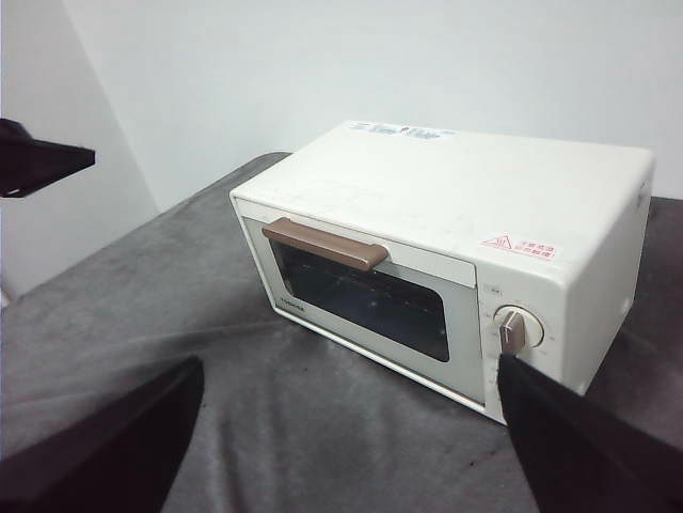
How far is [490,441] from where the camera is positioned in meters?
0.446

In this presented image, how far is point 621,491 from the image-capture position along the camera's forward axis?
7.5 cm

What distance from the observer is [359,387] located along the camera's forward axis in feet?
1.720

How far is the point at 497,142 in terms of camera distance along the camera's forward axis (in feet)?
1.576

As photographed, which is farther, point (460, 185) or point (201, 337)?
point (201, 337)

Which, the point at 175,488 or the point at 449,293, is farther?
the point at 175,488

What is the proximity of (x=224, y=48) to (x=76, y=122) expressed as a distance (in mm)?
653

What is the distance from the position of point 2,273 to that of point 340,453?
4.366 feet

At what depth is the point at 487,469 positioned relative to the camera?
0.425 meters

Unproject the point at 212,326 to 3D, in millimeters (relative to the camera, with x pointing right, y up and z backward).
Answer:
(-187, -98, -659)

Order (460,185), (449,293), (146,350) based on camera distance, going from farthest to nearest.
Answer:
(146,350) > (460,185) > (449,293)

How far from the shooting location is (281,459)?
47.1 cm

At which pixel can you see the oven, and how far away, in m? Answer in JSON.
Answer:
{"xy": [459, 204], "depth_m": 0.399}

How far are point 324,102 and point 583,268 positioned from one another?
2.476ft

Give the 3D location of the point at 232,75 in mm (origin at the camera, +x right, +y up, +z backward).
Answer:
(-264, 402, -1082)

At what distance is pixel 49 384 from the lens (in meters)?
0.625

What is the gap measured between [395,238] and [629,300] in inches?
10.47

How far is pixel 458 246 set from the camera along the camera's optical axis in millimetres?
351
